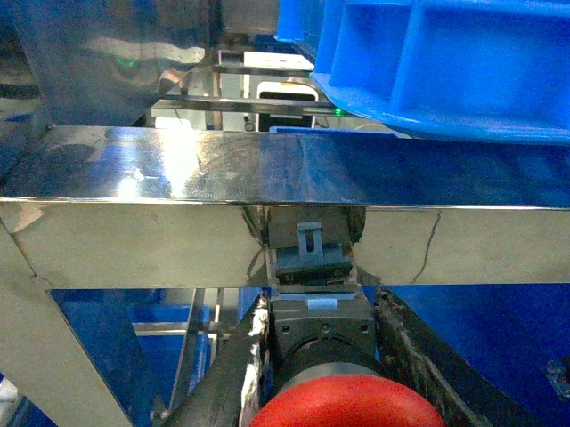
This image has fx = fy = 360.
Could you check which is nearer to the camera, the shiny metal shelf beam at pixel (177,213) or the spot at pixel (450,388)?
the spot at pixel (450,388)
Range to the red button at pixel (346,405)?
6.1 centimetres
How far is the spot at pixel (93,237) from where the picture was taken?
10.9 centimetres
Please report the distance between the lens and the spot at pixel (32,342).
12.6 centimetres
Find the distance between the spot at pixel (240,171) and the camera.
12.3 centimetres
